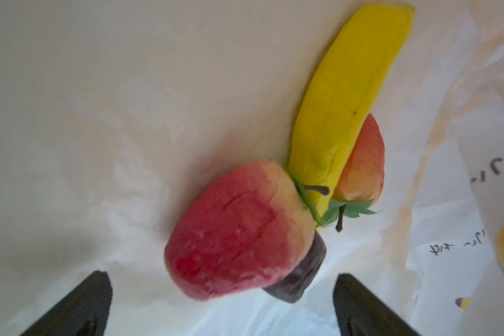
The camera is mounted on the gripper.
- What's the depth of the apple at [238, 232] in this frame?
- I'd say 10 cm.
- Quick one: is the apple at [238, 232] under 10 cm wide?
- yes
